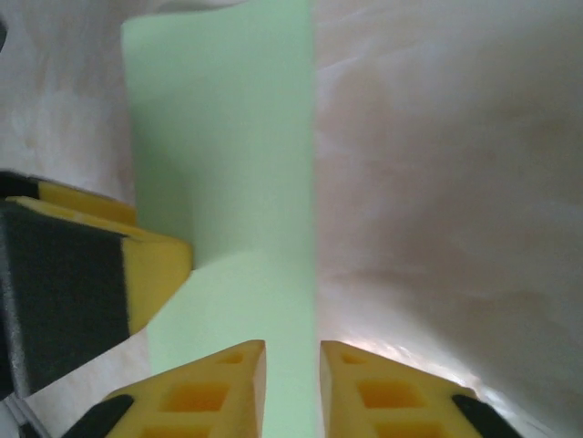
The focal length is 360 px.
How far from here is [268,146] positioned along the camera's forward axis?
0.132m

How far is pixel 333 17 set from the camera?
0.357 feet

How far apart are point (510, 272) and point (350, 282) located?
0.151 ft

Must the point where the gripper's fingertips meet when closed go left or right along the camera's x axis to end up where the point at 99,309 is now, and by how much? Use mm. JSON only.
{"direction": "left", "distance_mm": 63}

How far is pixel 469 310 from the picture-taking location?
93 mm

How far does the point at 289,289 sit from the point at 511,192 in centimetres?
7.9

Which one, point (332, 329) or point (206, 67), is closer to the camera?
point (332, 329)

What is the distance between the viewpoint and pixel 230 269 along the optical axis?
0.155 metres

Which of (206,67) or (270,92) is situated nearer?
(270,92)

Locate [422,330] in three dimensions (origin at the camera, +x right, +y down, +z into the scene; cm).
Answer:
(3.7, 3.1, 10.2)

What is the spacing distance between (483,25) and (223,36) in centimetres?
9.6

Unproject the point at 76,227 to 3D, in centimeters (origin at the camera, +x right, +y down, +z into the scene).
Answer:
(-6.6, 0.1, 10.9)

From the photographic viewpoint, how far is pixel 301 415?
13.8 centimetres

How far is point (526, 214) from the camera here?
0.083 metres

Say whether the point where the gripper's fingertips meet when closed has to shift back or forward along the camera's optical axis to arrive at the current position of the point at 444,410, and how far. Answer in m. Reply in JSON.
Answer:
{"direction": "back", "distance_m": 0.034}

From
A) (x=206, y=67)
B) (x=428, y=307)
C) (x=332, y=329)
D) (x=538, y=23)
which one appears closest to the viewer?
(x=538, y=23)

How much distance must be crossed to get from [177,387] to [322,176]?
0.076 meters

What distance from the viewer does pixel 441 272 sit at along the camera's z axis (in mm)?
97

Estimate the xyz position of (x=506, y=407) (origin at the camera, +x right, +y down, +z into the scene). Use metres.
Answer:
(0.055, 0.047, 0.090)

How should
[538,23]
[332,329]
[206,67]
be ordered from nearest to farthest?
[538,23] → [332,329] → [206,67]

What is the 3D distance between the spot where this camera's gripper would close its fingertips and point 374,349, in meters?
0.033

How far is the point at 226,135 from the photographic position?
5.77 inches

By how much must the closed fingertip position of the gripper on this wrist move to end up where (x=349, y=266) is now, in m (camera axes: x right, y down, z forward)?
(0.018, -0.021, 0.022)

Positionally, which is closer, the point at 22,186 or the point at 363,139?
the point at 363,139

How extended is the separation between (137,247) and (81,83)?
17.1 cm

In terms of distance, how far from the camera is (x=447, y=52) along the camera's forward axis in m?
0.090

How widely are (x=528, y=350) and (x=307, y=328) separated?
6.9 centimetres
